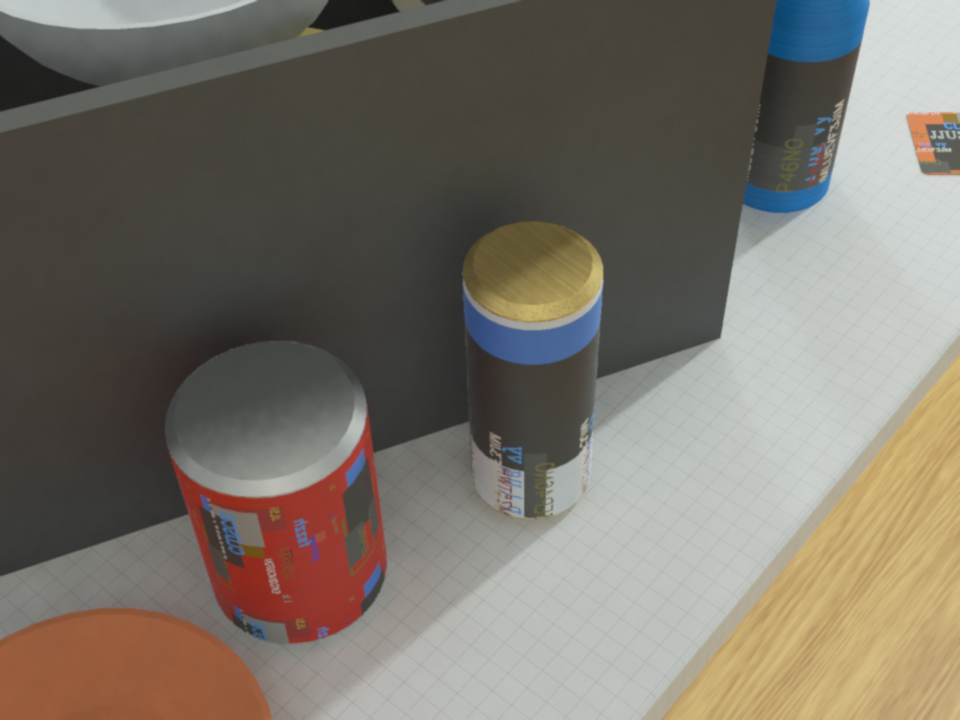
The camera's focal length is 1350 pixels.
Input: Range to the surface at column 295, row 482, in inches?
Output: about 18.6 inches
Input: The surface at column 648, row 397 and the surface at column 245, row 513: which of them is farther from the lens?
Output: the surface at column 648, row 397
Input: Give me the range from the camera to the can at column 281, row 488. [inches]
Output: about 18.6 inches
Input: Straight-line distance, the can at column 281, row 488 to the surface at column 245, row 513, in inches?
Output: about 0.7 inches
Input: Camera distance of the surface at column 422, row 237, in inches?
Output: about 20.9 inches
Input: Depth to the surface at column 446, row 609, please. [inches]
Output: about 22.1 inches
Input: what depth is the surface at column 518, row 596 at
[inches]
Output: about 22.2 inches
